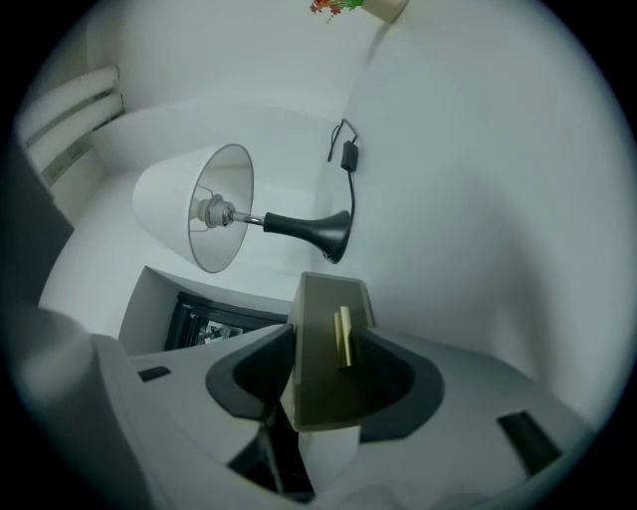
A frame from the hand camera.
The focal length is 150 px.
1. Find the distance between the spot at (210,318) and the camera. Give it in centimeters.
about 57.9cm
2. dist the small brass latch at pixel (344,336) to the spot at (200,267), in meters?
about 0.206m
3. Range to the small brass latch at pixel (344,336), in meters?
about 0.110m
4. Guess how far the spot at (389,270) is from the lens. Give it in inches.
about 4.8in
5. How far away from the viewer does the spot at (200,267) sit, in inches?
about 7.1in
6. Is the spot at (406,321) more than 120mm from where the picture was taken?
nope
